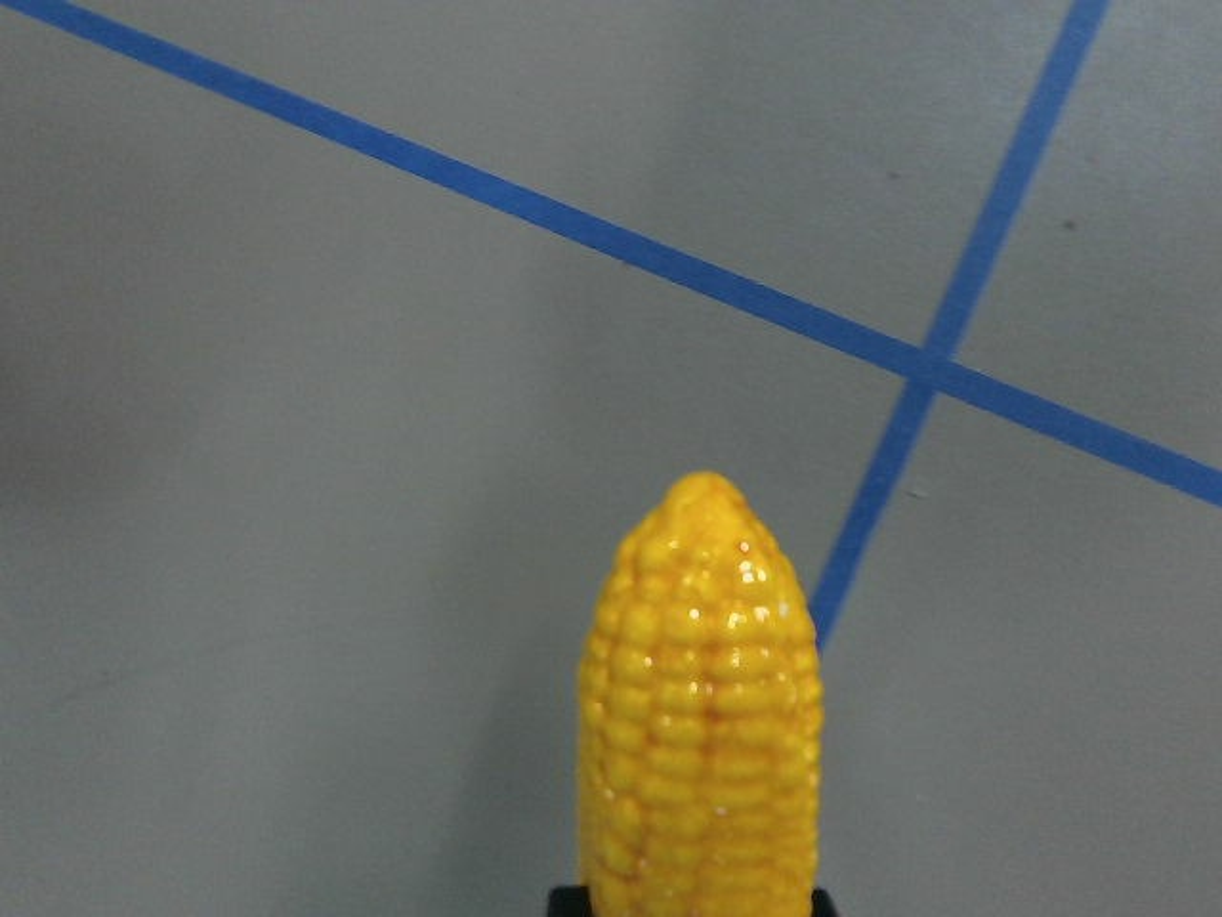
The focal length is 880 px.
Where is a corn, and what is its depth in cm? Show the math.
Location: (697, 677)
Endpoints: (579, 694), (821, 694)
Size in the image = 821 − 579 = 242 px
Actual size ≈ 4.0 cm
Distance = focal length × actual size / size in the image = 880 × 4.0 / 242 = 14.5 cm
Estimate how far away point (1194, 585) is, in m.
0.27
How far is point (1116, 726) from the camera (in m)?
0.28
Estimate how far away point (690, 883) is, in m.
0.14
